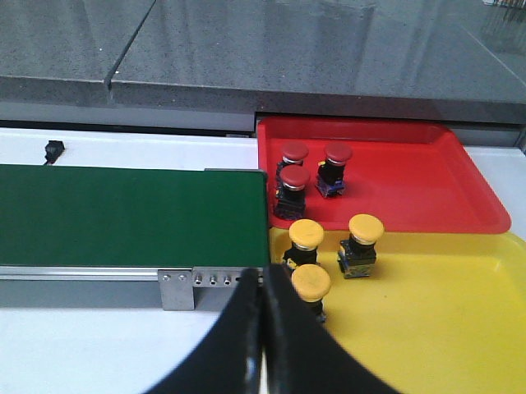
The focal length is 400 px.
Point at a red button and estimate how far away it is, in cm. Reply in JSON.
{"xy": [294, 176], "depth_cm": 49.5}
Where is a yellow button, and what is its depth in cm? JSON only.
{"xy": [311, 279], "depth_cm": 38.4}
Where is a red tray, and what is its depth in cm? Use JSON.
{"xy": [412, 176], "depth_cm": 62.4}
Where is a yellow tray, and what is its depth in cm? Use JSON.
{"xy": [436, 323], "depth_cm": 43.8}
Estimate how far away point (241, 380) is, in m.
0.063
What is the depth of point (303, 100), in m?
0.627
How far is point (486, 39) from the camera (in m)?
0.838
